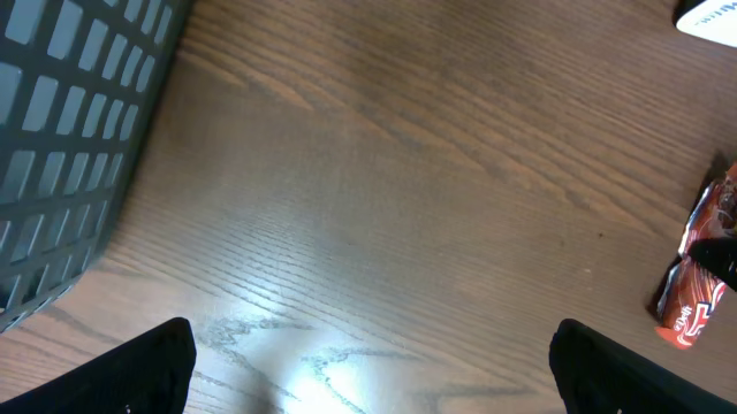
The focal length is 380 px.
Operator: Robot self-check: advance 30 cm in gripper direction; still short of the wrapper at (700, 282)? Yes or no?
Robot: No
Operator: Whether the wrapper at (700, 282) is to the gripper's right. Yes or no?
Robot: Yes
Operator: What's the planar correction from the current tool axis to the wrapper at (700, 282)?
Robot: 30.8 cm right, 14.2 cm down
